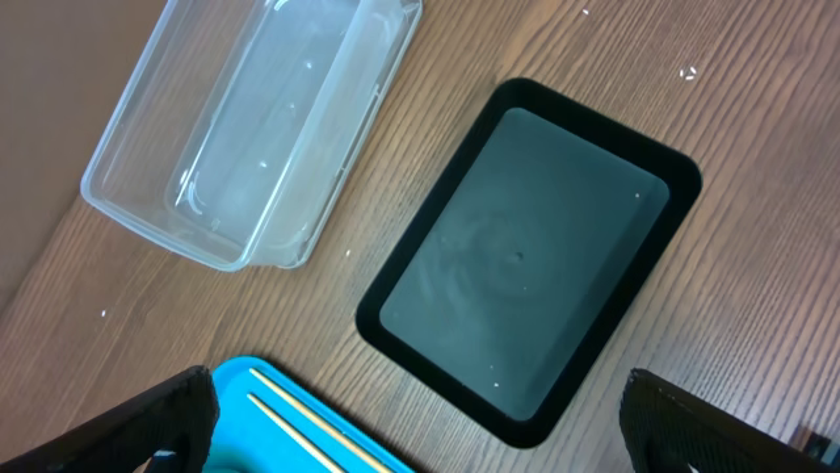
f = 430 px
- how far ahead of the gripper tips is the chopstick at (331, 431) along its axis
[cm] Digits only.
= 21.1
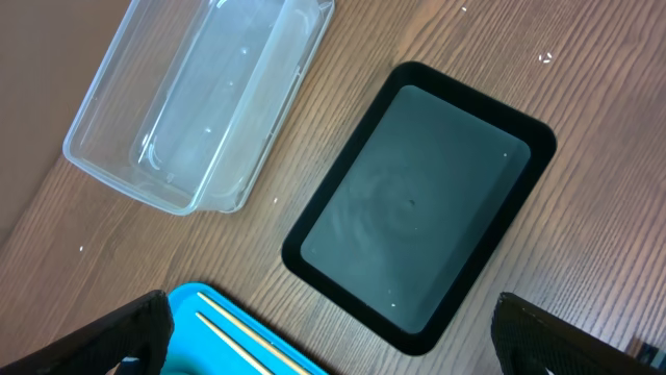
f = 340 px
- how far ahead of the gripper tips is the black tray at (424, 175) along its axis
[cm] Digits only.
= 28.7
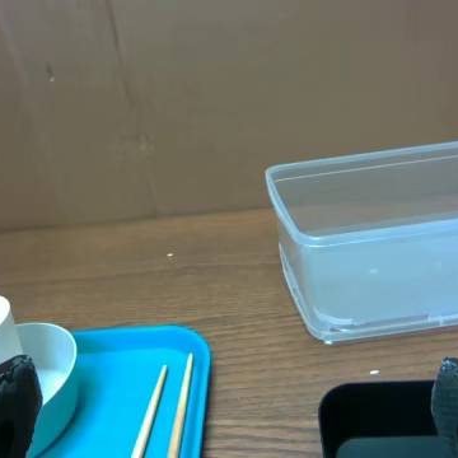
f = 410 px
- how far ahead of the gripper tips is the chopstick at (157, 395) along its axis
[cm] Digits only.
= 16.4
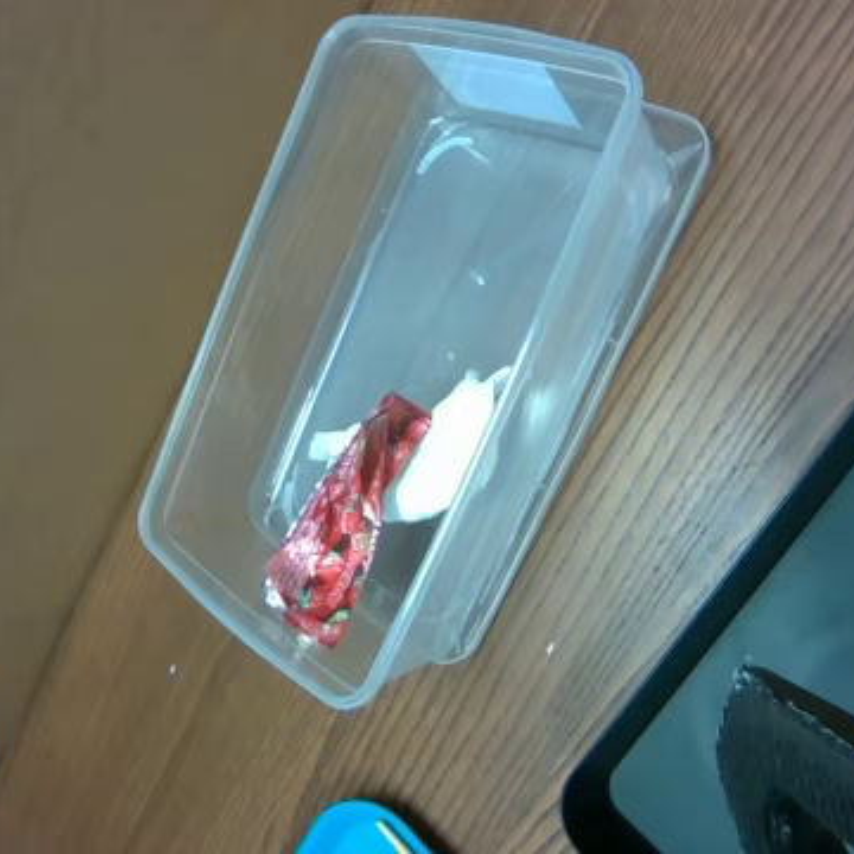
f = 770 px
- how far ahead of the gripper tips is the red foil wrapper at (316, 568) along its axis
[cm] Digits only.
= 26.9
